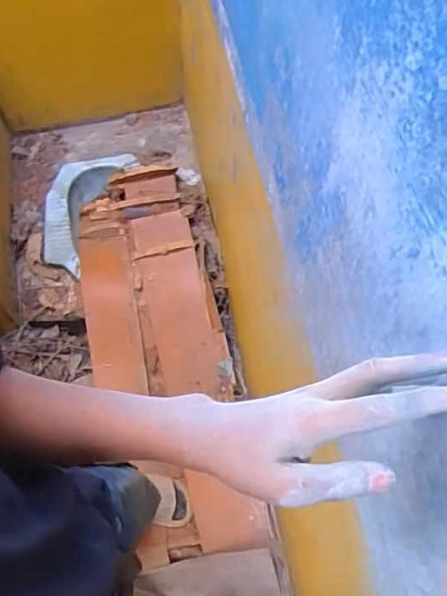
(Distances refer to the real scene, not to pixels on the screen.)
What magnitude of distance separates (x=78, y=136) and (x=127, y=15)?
17.30 inches

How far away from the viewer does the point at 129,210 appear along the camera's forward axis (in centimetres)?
168.5

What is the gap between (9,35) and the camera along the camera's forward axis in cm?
161.1

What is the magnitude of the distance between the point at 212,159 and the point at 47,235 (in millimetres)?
602

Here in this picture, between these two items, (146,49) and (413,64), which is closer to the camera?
(413,64)

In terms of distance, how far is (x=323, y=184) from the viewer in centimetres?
57.8

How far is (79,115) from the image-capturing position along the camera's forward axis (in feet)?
6.228

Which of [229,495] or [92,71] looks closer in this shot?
[229,495]

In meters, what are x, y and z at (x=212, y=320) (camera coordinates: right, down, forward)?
(-0.035, 0.062, 1.528)

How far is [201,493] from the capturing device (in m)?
1.446

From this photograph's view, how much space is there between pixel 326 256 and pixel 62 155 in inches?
57.51

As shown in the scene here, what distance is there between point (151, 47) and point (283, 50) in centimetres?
124.0

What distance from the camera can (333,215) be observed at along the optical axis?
0.577m

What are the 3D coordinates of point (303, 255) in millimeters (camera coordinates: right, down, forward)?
(99, -54, 706)

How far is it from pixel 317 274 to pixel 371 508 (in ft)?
0.846

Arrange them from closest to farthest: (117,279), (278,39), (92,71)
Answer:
(278,39) < (117,279) < (92,71)

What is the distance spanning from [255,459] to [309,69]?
398mm

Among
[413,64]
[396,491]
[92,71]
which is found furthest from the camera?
[92,71]

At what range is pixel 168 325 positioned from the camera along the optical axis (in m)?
1.548

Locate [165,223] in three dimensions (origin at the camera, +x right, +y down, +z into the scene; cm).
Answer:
(-17.8, -22.4, 163.8)

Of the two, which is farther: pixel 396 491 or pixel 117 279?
pixel 117 279

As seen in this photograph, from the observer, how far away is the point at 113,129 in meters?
1.869

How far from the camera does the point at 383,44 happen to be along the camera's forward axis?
39.0 centimetres
